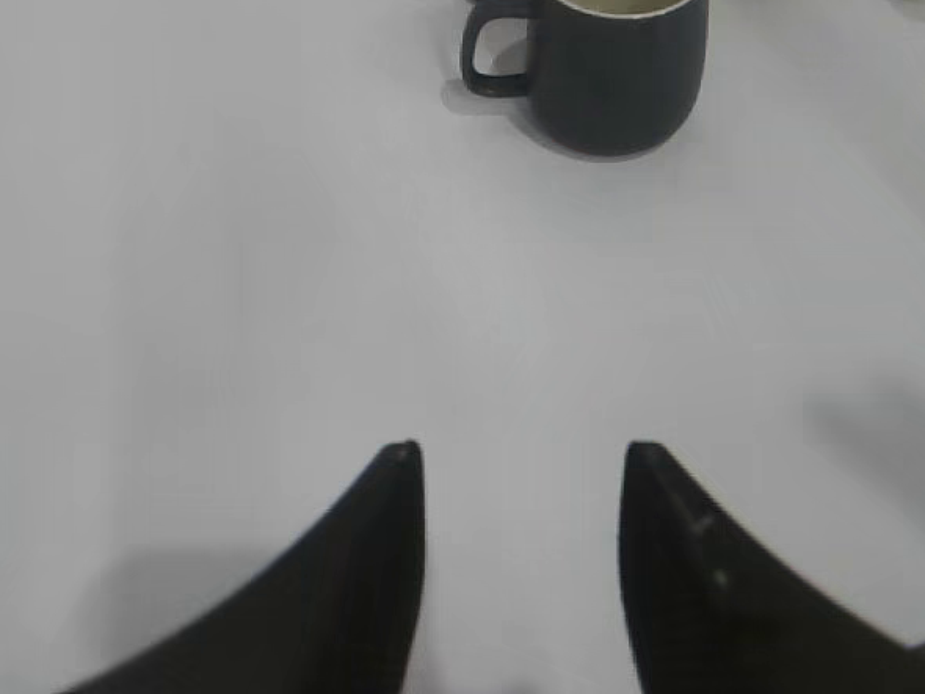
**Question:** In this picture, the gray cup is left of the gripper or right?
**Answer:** Right

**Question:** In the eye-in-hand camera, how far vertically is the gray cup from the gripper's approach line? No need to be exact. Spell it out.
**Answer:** Up: six centimetres

